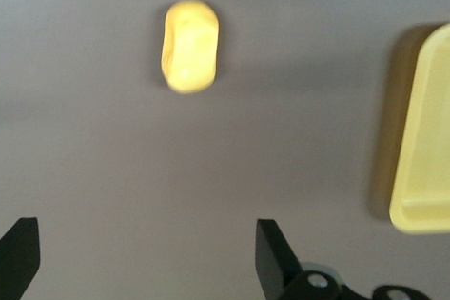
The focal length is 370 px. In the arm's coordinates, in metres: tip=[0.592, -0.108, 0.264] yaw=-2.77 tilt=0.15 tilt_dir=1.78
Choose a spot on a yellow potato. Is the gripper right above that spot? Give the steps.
Yellow potato: pixel (190, 25)
Going straight down, the gripper lands at: (167, 105)
Offset right in the image ≈ 0.025 m
Offset up in the image ≈ 0.088 m
Image right, in the arm's axes = (cos(yaw), sin(yaw)) = (cos(-2.77), sin(-2.77)) = (-0.932, -0.363)
Image up, in the arm's axes = (-sin(yaw), cos(yaw)) = (0.363, -0.932)
Move = offset right × image right + offset up × image up = 0.025 × (-0.932, -0.363) + 0.088 × (0.363, -0.932) = (0.009, -0.091) m
New position = tip + move = (0.592, -0.108) + (0.009, -0.091) = (0.601, -0.199) m
Distance to move = √(0.009² + (-0.091)²) = 0.091 m
Lined up (within 0.02 m)? 0.091 ≥ 0.02, so no
